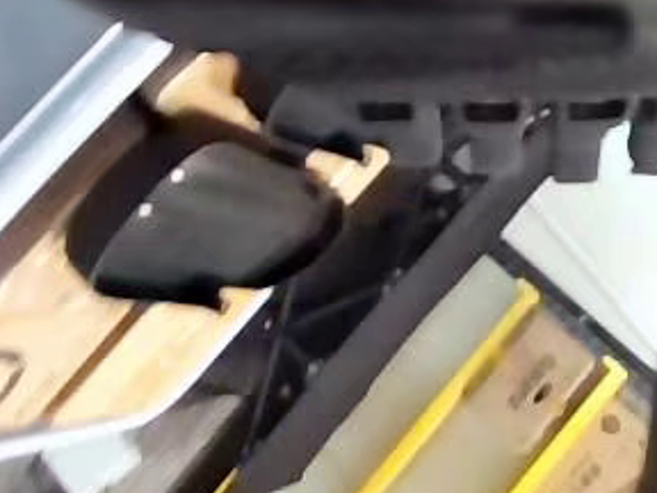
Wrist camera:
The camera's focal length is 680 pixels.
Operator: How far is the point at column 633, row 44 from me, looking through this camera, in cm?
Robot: Approximately 5.5cm.
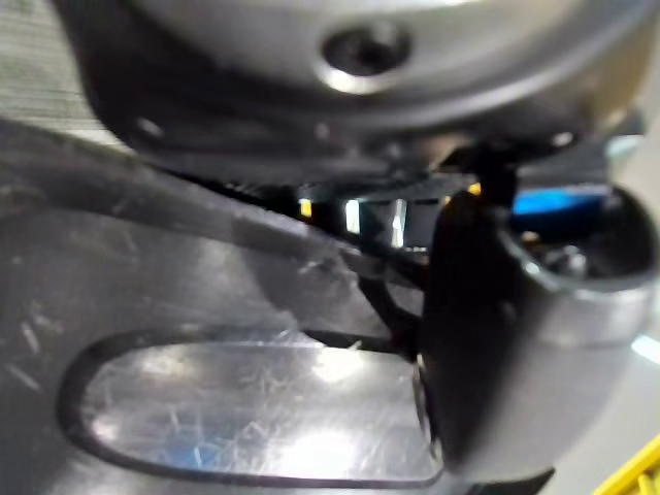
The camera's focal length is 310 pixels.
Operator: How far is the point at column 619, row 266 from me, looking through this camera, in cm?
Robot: Approximately 4.6cm.
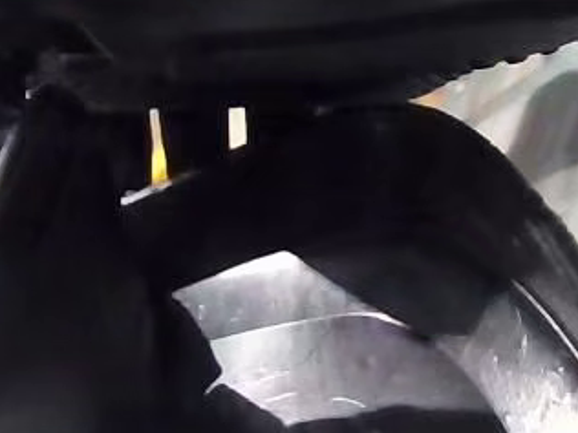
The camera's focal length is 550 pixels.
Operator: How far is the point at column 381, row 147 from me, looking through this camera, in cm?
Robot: Approximately 10.6cm.
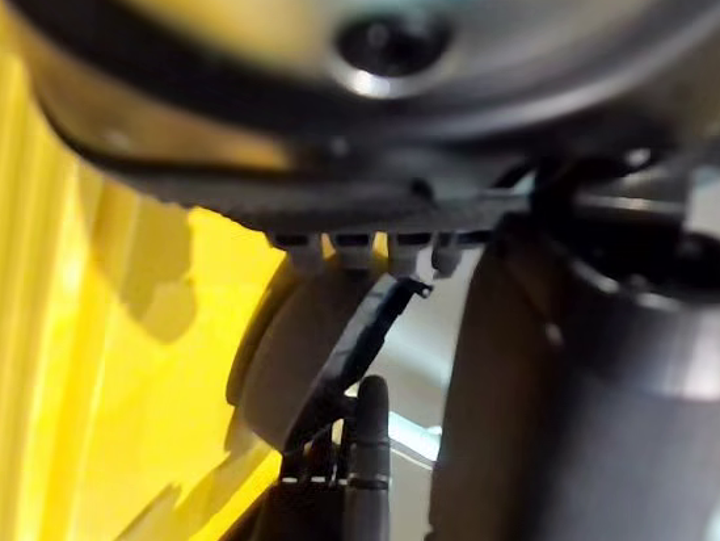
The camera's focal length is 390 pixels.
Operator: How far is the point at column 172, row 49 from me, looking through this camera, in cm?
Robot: Approximately 4.4cm.
